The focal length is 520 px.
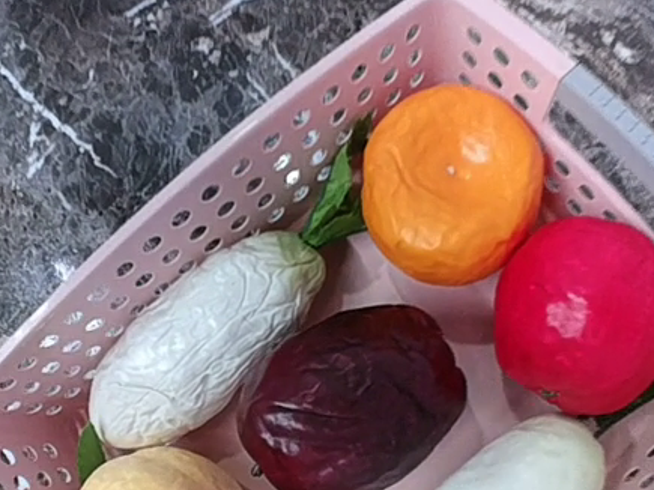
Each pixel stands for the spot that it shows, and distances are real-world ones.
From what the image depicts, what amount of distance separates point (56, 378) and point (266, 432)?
0.110 meters

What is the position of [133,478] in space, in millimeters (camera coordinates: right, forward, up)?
(-72, 169, -87)

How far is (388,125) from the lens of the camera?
201 mm

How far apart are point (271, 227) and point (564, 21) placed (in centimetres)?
21.4

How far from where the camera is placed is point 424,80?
22.7 cm

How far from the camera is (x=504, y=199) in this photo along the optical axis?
18.5cm

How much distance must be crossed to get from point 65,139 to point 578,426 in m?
0.325

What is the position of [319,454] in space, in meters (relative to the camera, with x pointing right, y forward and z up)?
(-0.002, 0.160, -0.069)

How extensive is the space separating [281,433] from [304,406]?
0.039 ft

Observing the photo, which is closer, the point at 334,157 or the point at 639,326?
the point at 639,326

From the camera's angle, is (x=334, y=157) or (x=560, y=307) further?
(x=334, y=157)

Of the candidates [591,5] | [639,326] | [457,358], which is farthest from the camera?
[591,5]

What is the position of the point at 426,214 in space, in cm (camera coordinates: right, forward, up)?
(3.7, 18.8, 1.2)

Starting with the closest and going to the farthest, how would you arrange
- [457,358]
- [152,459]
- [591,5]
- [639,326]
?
[639,326] → [152,459] → [457,358] → [591,5]

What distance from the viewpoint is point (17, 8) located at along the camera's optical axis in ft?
1.171

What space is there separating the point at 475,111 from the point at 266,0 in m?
0.180

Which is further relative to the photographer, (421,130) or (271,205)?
(271,205)

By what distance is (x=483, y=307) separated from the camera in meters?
0.229

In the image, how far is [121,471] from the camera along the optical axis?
0.172 metres

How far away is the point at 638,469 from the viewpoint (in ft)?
0.581

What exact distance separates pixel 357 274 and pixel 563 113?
0.388 ft

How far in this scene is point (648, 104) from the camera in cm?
24.8

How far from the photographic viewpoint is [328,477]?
161 millimetres
